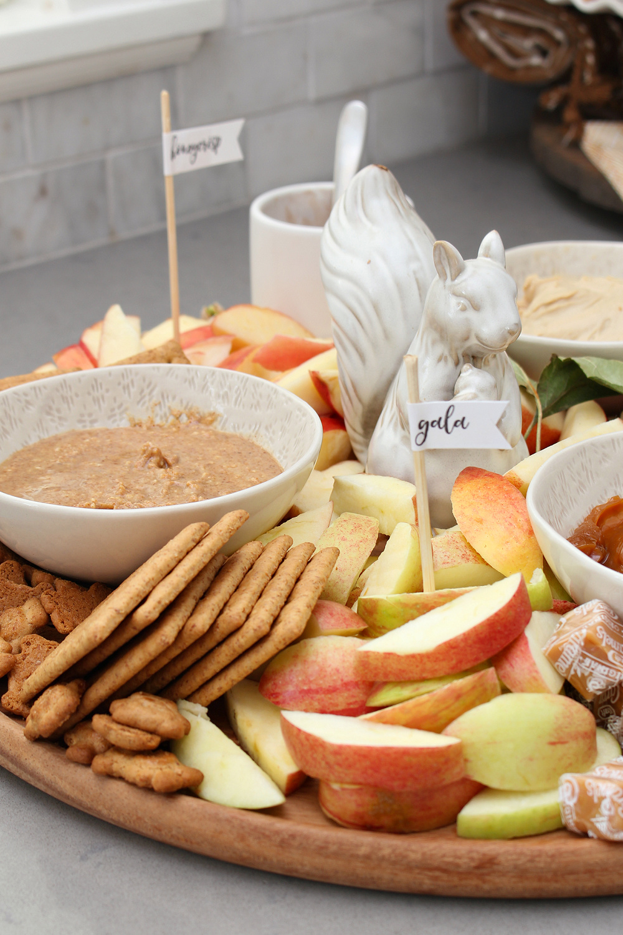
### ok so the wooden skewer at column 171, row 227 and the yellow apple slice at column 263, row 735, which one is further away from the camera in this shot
The wooden skewer.

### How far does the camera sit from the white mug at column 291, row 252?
81.8cm.

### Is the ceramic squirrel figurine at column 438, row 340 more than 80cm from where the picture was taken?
No.

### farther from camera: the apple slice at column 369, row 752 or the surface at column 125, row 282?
The surface at column 125, row 282.

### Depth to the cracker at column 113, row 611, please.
52.4cm.

